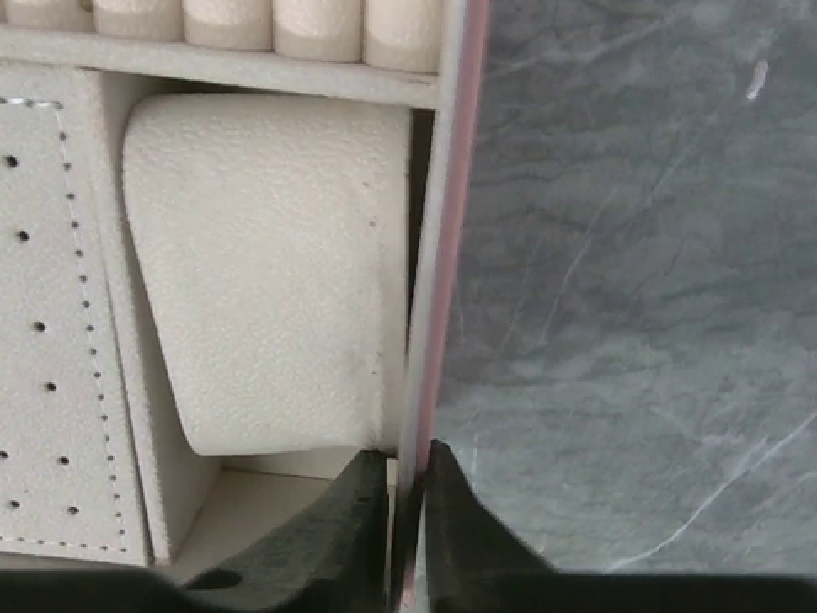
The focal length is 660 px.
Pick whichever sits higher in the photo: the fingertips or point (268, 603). The fingertips are higher in the photo.
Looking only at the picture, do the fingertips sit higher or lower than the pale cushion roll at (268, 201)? The fingertips are lower in the picture.
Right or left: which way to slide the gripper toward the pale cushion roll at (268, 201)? From what I can see, left.
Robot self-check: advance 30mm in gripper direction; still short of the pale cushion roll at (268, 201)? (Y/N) N
